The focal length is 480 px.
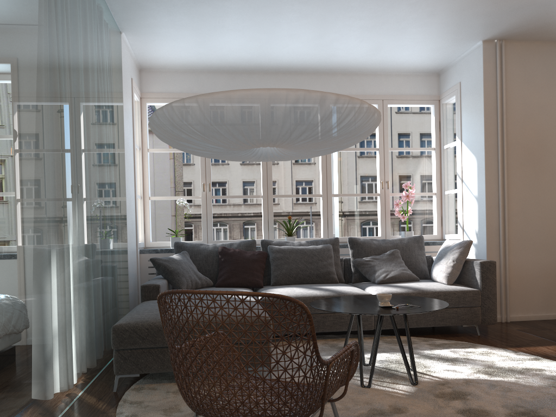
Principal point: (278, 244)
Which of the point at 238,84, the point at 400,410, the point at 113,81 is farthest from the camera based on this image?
the point at 238,84

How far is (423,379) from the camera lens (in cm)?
292

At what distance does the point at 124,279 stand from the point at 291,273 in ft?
5.02

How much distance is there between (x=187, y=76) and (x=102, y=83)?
6.19 feet

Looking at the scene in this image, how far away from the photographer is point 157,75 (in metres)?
5.31

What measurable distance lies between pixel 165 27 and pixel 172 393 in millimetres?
3181

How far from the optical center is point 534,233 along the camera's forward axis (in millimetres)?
4825

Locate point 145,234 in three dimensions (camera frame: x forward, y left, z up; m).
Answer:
(5.31, 1.47, 0.11)

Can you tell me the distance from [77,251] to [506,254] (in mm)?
3951

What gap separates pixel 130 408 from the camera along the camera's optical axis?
8.41 ft

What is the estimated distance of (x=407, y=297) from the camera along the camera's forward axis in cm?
322

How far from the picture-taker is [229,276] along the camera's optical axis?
4537 millimetres

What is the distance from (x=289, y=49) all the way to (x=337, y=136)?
2.42m

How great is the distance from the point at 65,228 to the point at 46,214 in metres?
0.30

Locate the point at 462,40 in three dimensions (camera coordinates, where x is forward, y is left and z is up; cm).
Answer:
(472, -182, 201)

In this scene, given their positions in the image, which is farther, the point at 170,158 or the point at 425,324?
the point at 170,158

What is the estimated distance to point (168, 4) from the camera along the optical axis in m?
3.85

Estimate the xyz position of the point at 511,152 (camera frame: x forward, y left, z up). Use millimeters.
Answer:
(4785, -2324, 915)

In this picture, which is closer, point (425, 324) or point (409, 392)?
point (409, 392)

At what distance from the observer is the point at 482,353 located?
3.53 metres

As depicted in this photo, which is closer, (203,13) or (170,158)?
(203,13)

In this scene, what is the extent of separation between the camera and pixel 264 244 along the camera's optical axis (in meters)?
4.89

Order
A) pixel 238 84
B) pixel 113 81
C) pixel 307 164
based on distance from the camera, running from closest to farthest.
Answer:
1. pixel 113 81
2. pixel 238 84
3. pixel 307 164
